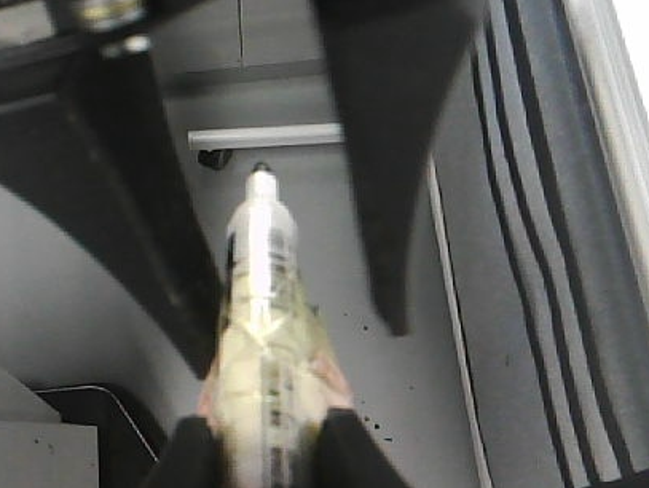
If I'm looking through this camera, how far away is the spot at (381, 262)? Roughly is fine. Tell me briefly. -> Roughly 0.14 metres from the viewpoint.
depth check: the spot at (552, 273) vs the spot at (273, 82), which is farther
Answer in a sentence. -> The spot at (273, 82) is the more distant one.
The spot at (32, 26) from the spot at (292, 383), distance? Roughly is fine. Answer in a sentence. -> It's about 0.06 metres.
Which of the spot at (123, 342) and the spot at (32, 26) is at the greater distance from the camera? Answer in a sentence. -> That would be the spot at (123, 342).
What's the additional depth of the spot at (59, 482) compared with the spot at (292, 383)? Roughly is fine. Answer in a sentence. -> The spot at (59, 482) sits 0.68 metres further back.
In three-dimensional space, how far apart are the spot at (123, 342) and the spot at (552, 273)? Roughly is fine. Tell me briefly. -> Roughly 0.82 metres in a straight line.
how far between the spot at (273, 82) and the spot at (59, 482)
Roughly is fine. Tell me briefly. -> Approximately 0.74 metres.
